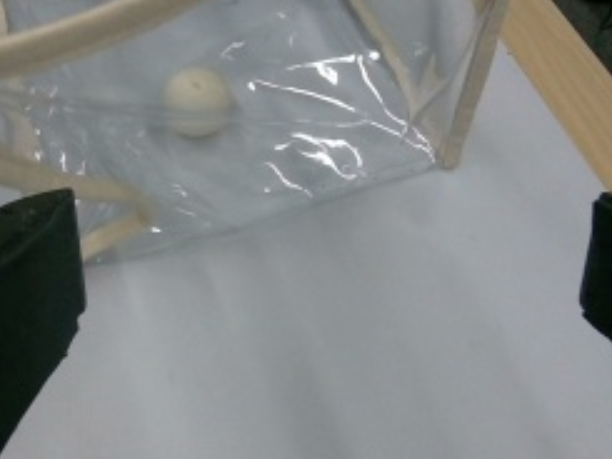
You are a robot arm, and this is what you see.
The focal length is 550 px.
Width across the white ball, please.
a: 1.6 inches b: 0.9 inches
a
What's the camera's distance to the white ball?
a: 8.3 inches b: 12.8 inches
b
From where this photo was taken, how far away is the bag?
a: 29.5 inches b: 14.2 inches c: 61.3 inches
b
